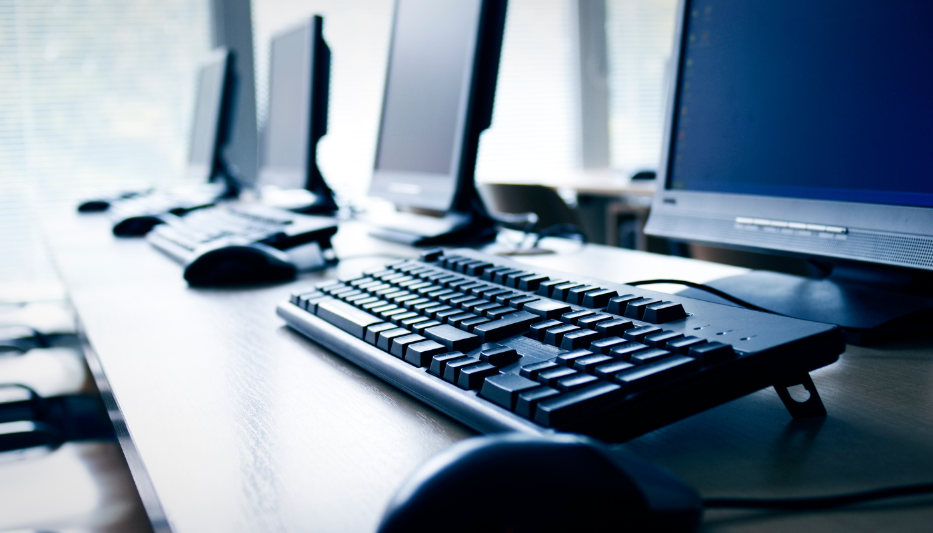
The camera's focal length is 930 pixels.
**The length of the computer mouse at (239, 267) is what, in centimeters? Answer in a sentence.**
It's 10.2 cm long.

**How wide does the cable on desk at (707, 290) measure, in centimeters? Tell me briefly.**
Looks like 0.4 cm.

**What's the spatial distance between the cable on desk at (707, 290) and the black keyboard at (552, 342), in centimeters? Tell me briefly.**
Approximately 17.9 cm.

**Where along the depth axis is the monitor stand at (436, 227), counting from the camera, in centimeters? Tell me briefly.**
Around 107.2 cm.

**depth of the cable on desk at (707, 290)
Report lengths in centimeters. Answer in a sentence.**
It's about 66.4 cm away.

